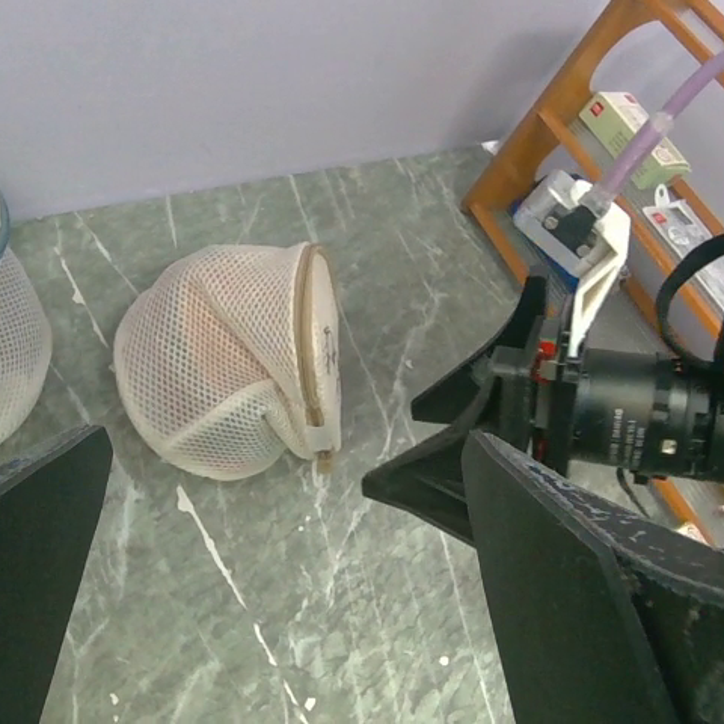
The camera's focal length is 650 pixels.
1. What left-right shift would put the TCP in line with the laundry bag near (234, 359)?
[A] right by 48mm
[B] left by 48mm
B
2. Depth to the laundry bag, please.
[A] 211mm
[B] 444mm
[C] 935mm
B
